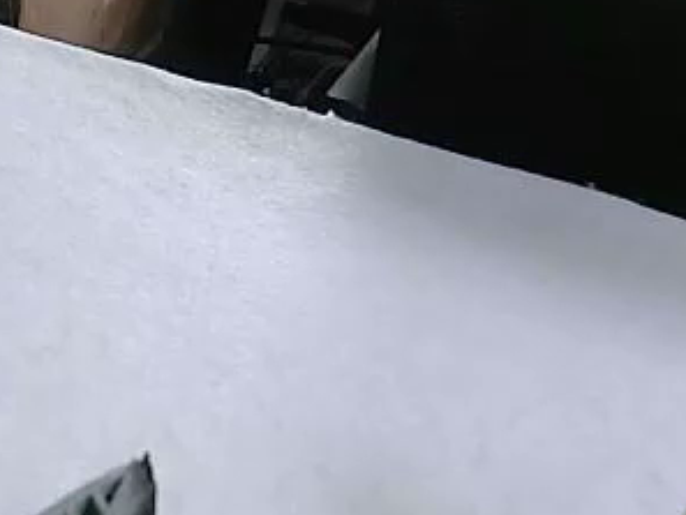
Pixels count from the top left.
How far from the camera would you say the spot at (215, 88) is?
49.6 cm
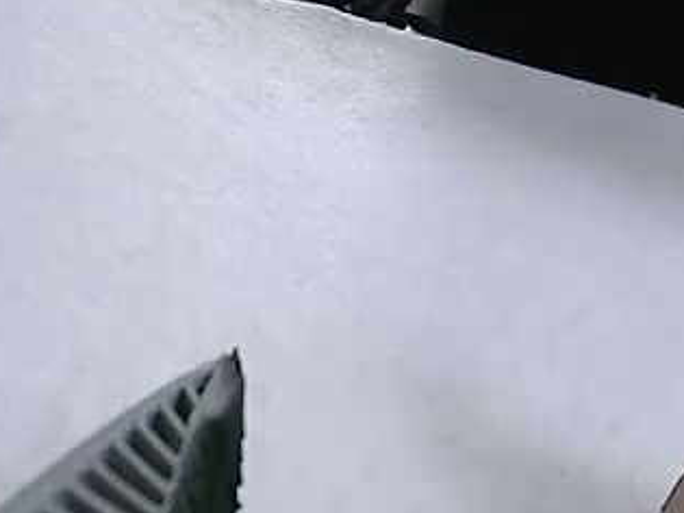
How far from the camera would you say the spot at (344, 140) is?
41.3 cm
